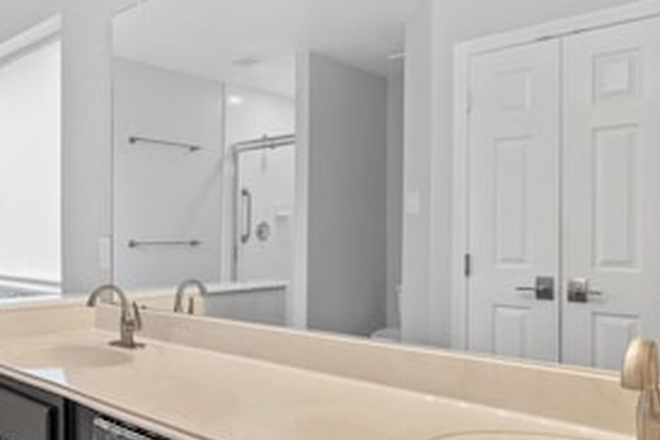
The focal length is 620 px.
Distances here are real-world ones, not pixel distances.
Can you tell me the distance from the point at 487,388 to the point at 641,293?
0.33 m

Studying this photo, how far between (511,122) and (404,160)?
0.24 m

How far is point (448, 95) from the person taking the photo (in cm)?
141

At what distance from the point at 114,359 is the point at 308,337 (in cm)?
59

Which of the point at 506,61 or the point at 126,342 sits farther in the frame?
the point at 126,342

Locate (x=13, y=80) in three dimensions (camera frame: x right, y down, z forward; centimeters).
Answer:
(-169, -74, 306)

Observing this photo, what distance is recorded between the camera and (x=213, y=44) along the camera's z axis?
193 cm

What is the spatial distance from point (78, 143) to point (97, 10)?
520 mm

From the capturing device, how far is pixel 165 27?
2048 millimetres

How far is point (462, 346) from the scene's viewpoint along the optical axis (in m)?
1.40

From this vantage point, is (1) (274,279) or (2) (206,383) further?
(1) (274,279)

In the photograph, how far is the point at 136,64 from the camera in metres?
2.13

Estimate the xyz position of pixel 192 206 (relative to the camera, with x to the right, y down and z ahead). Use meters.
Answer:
(-0.47, -0.04, 1.99)

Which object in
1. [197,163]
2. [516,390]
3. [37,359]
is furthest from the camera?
[197,163]

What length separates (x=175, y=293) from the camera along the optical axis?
6.57ft

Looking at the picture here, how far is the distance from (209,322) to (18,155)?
1.86 m

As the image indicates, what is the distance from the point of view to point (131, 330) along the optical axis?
189cm

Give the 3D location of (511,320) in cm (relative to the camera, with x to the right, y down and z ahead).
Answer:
(35, 20, 135)

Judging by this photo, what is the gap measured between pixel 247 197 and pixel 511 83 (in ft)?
2.64

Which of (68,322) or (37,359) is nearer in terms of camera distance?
(37,359)

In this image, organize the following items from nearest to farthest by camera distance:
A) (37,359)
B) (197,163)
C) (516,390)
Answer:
(516,390)
(37,359)
(197,163)

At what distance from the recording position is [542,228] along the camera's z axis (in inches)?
51.6

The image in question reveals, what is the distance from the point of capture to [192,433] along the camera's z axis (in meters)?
1.09
